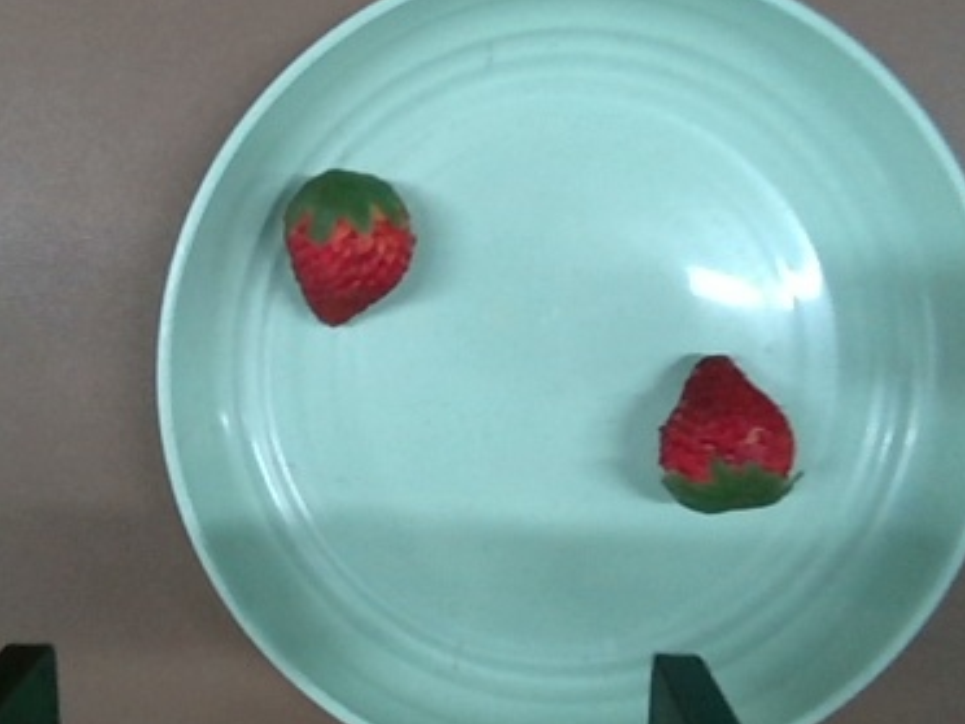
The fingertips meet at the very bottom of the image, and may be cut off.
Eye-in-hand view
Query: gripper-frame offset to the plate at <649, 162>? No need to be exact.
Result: Right by 7 centimetres; up by 10 centimetres; forward by 9 centimetres.
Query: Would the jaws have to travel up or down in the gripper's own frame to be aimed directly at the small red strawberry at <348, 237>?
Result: Up.
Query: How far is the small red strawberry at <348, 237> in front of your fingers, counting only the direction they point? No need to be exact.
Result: 7 centimetres.
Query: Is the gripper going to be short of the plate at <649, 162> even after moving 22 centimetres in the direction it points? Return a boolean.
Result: False
